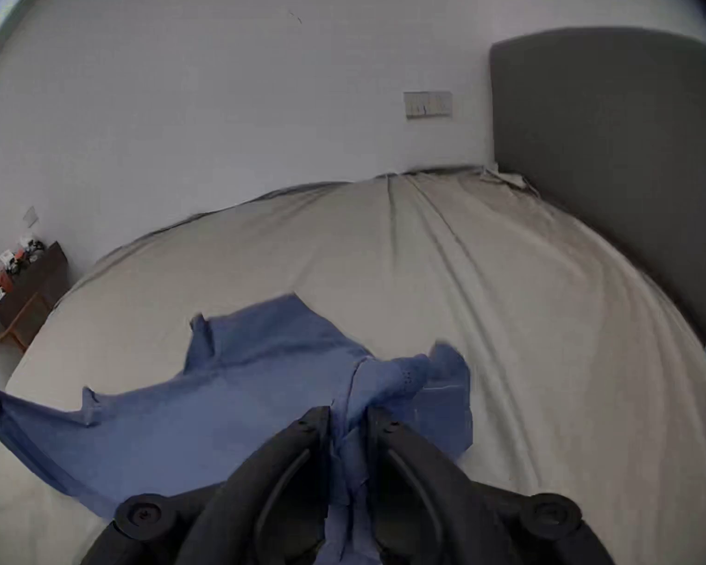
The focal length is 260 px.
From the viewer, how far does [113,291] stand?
59.8 cm

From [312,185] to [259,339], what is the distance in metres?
0.761

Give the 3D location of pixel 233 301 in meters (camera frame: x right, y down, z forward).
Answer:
(-0.211, 0.030, 0.435)

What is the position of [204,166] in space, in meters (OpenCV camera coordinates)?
(-0.561, -0.453, 0.848)

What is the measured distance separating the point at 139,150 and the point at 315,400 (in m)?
1.167

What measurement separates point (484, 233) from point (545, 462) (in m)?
0.424

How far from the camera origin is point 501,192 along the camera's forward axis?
0.677m

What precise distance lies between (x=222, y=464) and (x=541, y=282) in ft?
1.574

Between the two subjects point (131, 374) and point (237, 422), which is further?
point (131, 374)

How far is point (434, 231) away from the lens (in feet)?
1.691

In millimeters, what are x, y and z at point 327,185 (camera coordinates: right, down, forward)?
(-92, -357, 930)

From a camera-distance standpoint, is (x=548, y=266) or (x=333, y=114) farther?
(x=333, y=114)

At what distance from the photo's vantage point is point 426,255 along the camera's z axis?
0.451 metres

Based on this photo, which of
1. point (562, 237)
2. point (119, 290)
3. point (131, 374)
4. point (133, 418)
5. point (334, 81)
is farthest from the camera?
point (334, 81)

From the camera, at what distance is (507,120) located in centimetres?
68.9

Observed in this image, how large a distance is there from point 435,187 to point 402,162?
0.235m

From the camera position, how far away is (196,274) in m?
0.550

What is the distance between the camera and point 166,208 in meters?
0.918

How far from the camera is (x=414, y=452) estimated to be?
0.071m

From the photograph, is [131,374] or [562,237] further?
[562,237]

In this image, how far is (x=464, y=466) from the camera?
0.182 meters

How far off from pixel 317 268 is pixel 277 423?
0.300 meters

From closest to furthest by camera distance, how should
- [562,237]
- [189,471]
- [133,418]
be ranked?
[189,471], [133,418], [562,237]
